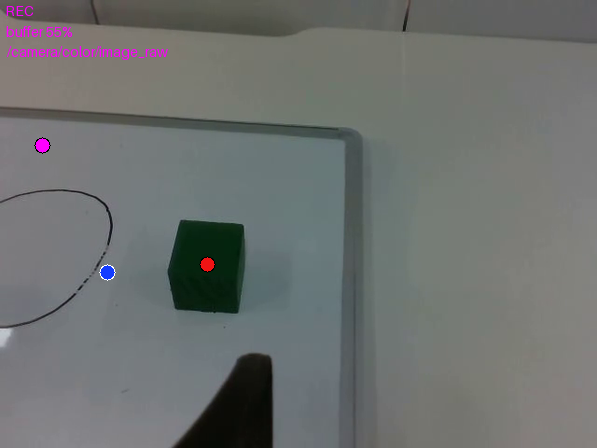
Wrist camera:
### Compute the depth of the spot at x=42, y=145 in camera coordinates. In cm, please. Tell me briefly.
Maybe 55.4 centimeters.

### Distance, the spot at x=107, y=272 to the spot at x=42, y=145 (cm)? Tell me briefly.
Roughly 17.9 centimeters in a straight line.

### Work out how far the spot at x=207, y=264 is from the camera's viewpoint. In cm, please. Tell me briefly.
The depth is 39.8 centimeters.

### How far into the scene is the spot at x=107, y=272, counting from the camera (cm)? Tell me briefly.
45.7 centimeters from the camera.

